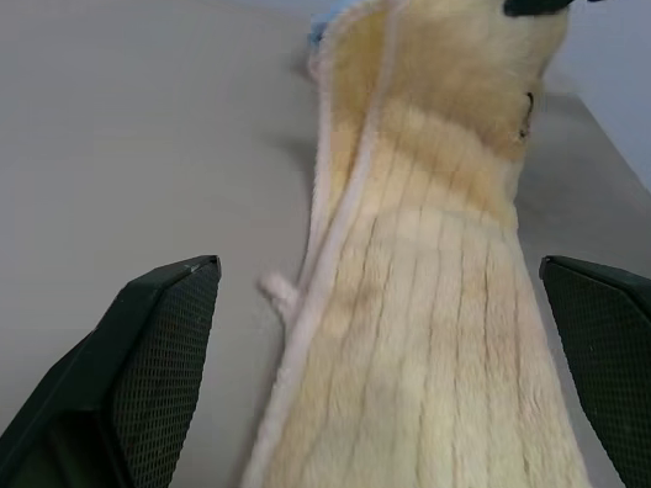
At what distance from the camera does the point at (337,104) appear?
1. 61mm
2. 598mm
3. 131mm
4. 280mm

4

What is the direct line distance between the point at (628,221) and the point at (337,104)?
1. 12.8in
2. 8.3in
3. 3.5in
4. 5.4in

2

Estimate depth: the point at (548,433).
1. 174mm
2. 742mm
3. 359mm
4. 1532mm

1

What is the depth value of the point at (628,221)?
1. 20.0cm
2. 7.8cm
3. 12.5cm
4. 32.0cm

4

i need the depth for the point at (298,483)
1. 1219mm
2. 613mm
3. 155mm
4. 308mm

3

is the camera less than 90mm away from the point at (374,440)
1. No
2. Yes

1

